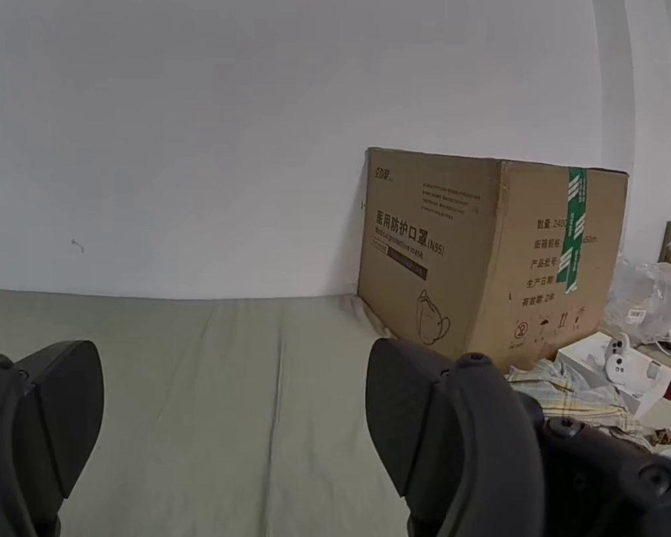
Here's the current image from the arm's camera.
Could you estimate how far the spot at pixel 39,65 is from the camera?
Maybe 723 mm.

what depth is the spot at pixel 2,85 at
It's about 695 mm away.

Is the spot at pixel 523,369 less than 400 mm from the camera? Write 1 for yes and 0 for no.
0

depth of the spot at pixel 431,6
1095 mm or so.

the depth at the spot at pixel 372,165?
The depth is 1168 mm.

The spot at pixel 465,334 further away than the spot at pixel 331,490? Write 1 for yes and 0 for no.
1

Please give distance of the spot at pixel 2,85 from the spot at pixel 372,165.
approx 1221 mm

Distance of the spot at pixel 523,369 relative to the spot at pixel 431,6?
Looks like 1171 mm.

